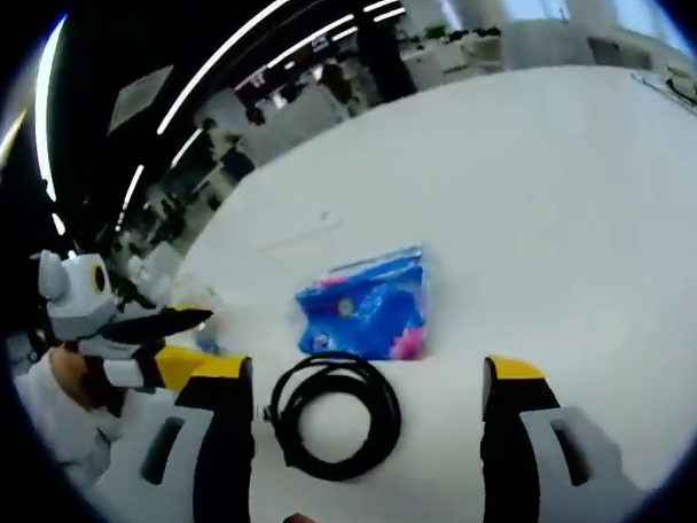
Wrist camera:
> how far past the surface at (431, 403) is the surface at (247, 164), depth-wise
around 301.5 cm
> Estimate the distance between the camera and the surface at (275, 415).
around 18.1 cm
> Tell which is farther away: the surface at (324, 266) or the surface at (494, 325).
the surface at (324, 266)
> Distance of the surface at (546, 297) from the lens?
around 14.2 cm
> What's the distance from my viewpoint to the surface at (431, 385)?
around 15.5 cm
